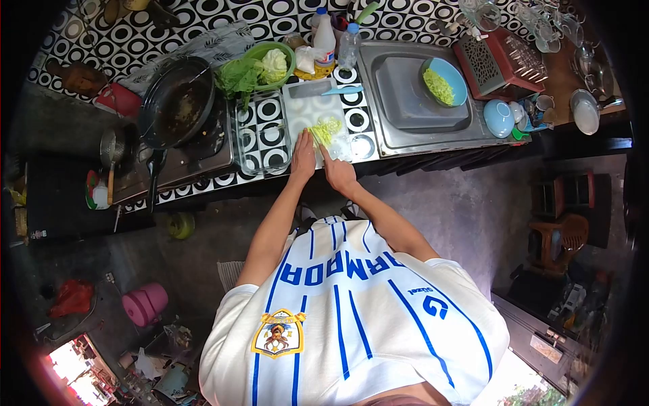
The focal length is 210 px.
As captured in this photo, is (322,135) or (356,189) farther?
(322,135)

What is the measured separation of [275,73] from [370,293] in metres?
0.648

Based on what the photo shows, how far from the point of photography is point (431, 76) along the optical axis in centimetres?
61.5

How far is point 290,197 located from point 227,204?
1112mm

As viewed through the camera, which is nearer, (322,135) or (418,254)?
(418,254)

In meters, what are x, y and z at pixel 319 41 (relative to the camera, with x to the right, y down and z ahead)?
(-0.011, -0.491, 0.524)

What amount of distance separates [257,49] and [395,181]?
1305 mm

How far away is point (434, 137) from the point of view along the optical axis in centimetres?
70.0

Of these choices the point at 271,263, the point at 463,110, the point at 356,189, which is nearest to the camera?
the point at 271,263

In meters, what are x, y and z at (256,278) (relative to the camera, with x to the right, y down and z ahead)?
(-0.115, 0.143, 0.329)

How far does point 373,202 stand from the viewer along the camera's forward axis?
51.0 centimetres

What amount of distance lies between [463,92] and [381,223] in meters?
0.611

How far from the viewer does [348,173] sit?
23.87 inches

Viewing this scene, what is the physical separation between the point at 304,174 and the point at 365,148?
25.4cm

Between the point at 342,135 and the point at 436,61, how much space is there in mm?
579

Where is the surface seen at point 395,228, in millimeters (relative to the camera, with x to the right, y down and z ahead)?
(166, 73, 455)

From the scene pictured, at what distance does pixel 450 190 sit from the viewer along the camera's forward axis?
1.560 meters

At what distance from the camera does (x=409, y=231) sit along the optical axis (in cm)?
43.5

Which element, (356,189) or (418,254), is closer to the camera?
(418,254)

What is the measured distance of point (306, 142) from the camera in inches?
25.43

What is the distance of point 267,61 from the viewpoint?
2.021 feet

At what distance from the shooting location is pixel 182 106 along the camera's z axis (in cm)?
53.7

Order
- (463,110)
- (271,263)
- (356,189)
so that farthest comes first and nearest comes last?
1. (463,110)
2. (356,189)
3. (271,263)
